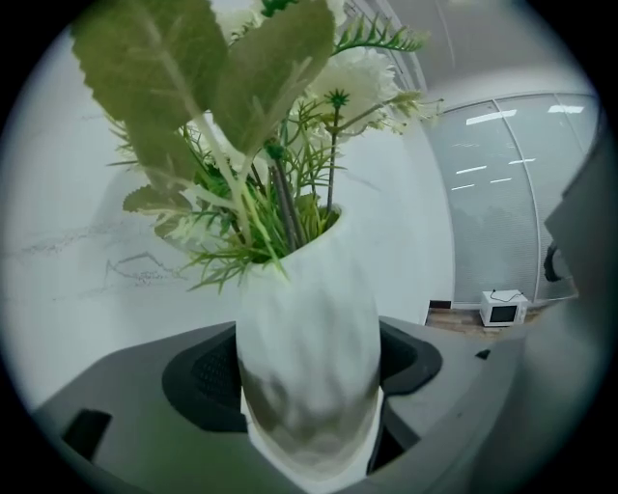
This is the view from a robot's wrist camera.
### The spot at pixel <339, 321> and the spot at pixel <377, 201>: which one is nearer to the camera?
spot at pixel <339, 321>

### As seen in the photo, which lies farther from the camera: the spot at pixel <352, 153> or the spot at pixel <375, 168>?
spot at pixel <375, 168>

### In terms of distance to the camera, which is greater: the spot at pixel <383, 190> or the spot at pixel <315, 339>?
spot at pixel <383, 190>

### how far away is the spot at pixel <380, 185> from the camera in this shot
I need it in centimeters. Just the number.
38.7

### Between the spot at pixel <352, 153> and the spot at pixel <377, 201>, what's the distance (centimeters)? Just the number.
13.2

